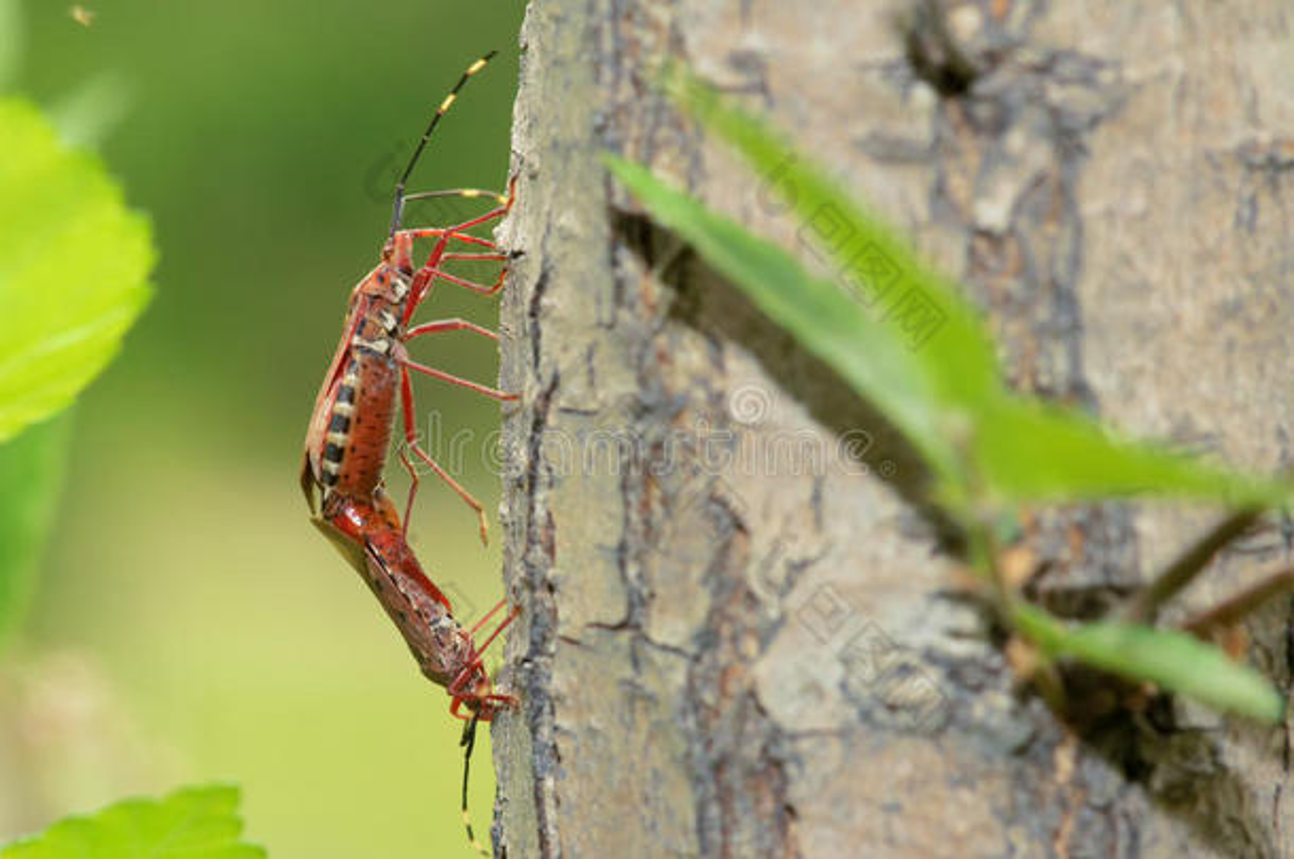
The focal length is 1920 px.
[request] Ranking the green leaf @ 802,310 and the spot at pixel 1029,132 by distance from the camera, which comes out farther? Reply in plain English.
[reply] The spot at pixel 1029,132 is further.
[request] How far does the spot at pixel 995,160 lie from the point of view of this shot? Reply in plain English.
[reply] Roughly 14.6 cm from the viewpoint.
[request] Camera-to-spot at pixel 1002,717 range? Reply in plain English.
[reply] It's roughly 14.7 cm from the lens.
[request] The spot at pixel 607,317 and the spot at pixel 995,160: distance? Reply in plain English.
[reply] 3.4 cm or so.
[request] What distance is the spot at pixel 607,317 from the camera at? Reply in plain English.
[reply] Depth: 15.9 cm.
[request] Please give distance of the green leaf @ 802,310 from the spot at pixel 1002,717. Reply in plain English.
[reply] The distance is about 4.1 cm.
